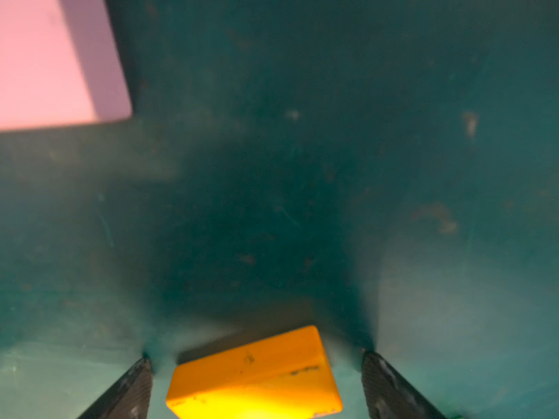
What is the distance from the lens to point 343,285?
0.077 meters

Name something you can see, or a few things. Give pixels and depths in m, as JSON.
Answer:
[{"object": "desk", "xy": [289, 182], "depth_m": 0.062}]

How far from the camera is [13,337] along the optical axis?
0.235 ft

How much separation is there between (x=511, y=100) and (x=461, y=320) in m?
0.067

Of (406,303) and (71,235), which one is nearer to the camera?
(71,235)

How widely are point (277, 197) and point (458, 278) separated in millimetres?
65

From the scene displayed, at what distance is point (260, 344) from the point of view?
0.270 ft

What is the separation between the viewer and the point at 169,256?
2.63 inches

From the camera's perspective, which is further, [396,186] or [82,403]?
[82,403]

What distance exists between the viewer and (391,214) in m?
0.069

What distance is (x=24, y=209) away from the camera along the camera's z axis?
0.186 ft

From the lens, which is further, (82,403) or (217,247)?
(82,403)

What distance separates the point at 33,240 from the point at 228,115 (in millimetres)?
65

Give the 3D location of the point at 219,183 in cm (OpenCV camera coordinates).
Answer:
(-1.6, -0.6, 6.0)

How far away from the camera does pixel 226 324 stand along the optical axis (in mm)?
79

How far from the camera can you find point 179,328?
0.077m

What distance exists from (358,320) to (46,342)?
11.4 cm

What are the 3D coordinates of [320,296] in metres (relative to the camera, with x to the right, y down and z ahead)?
(0.013, 0.028, 0.078)
